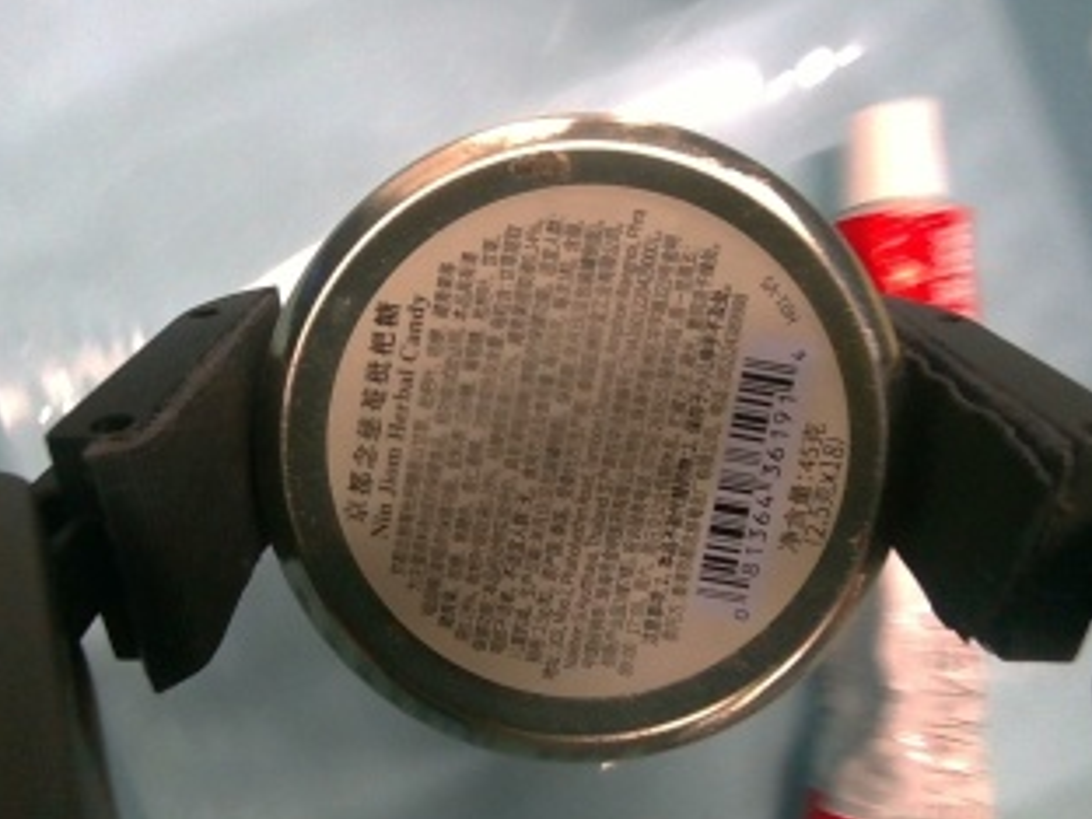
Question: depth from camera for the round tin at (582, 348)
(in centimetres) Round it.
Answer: 7

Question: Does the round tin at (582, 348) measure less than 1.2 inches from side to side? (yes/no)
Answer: no

